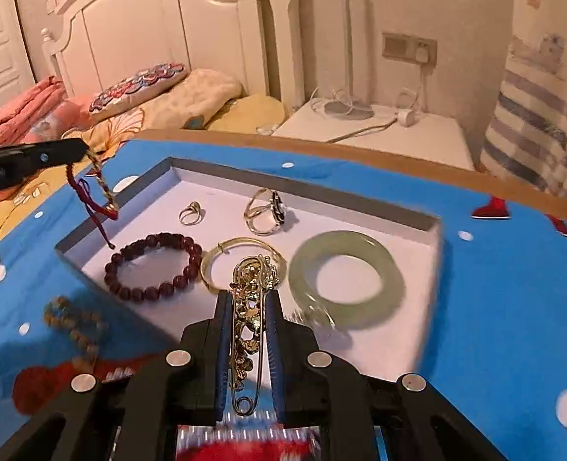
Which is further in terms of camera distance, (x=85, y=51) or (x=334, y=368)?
(x=85, y=51)

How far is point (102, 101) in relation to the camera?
81.3 centimetres

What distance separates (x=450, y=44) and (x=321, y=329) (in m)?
0.933

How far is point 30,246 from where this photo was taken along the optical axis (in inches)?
10.48

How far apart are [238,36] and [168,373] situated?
1.086 m

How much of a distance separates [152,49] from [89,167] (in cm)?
93.8

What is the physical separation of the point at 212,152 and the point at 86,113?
3.461ft

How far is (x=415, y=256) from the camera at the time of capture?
0.235 metres

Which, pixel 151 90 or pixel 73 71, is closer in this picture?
pixel 151 90

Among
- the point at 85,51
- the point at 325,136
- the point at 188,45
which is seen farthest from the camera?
the point at 85,51

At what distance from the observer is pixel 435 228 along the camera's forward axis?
22.7 centimetres

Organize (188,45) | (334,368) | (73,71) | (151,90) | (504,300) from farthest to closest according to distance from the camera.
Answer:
(73,71) → (188,45) → (151,90) → (504,300) → (334,368)

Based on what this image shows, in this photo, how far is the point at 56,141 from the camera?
15.8 centimetres

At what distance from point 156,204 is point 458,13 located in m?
0.952

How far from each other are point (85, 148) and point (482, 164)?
78.2cm

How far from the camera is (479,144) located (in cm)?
84.1

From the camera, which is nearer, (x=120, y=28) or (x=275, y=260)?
(x=275, y=260)

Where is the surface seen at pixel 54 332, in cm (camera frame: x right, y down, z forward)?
(-18.6, 8.6, 18.9)

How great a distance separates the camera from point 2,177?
0.334 feet

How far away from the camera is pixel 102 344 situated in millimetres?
185

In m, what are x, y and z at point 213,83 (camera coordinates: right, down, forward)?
(-0.224, -0.493, 0.924)

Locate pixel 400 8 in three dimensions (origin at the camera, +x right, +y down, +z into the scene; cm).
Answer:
(37.4, -65.0, 68.5)

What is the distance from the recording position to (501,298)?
196 millimetres
